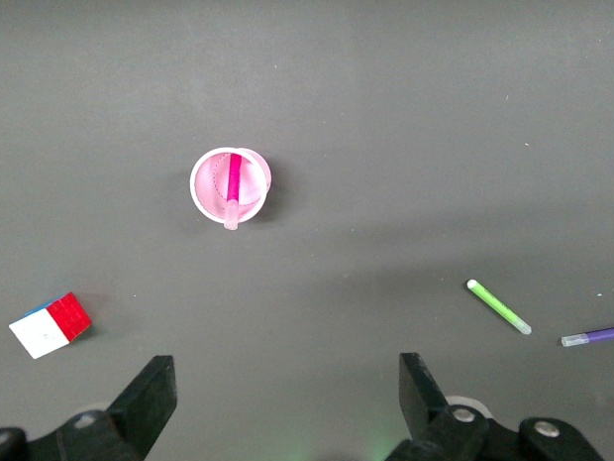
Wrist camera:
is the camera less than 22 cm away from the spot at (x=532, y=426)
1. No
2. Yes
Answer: 2
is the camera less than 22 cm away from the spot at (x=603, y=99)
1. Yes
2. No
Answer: 2
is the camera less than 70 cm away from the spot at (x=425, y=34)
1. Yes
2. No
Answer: 1
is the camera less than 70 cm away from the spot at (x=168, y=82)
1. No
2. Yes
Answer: 2
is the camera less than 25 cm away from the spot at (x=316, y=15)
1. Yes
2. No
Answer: 2
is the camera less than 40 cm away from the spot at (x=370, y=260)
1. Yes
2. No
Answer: 2
